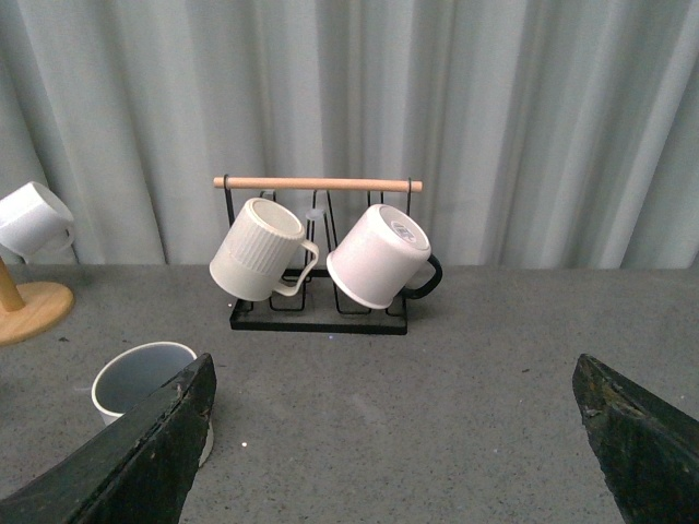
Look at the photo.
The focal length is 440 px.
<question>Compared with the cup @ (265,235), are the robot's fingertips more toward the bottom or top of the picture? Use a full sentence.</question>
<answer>The robot's fingertips are closer to the bottom edge than the cup @ (265,235).</answer>
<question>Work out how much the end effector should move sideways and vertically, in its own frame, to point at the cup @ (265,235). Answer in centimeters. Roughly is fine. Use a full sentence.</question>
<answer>In the end effector's frame, pointing the fingers straight at the cup @ (265,235) calls for a shift of 10 cm to the left and 13 cm down.</answer>
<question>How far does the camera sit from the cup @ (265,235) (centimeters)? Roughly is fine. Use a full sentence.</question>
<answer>The camera sees the cup @ (265,235) at a depth of 47 cm.</answer>
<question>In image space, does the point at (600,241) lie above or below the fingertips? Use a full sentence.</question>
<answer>The point at (600,241) appears above the fingertips in the image.</answer>
